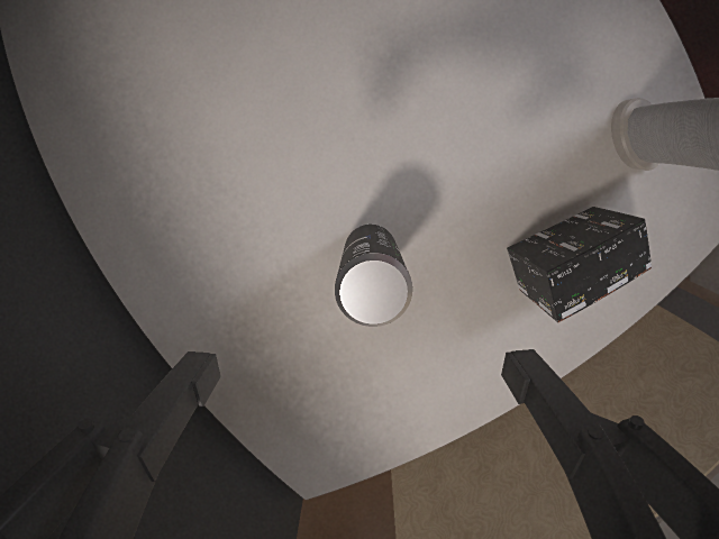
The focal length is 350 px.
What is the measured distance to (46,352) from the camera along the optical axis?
253 millimetres

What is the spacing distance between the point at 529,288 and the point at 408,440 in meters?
0.262

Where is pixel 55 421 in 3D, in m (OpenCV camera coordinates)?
(-0.297, 0.149, 0.223)

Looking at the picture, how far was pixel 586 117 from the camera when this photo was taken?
0.310m

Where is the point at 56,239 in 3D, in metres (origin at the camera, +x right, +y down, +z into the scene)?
(-0.394, -0.039, 0.329)

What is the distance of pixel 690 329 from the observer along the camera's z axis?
0.569 meters

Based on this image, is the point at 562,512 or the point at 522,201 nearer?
the point at 522,201

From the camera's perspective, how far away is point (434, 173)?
13.20 inches

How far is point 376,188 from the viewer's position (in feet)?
1.117

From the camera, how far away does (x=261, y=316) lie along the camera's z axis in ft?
1.250

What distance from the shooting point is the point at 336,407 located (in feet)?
1.361

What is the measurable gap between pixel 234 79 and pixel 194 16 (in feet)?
0.339

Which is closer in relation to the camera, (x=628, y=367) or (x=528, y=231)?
(x=528, y=231)

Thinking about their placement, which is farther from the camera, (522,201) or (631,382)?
(631,382)

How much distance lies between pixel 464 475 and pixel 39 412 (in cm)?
82.5

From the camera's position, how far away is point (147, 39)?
290 mm

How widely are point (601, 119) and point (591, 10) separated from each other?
14.5cm
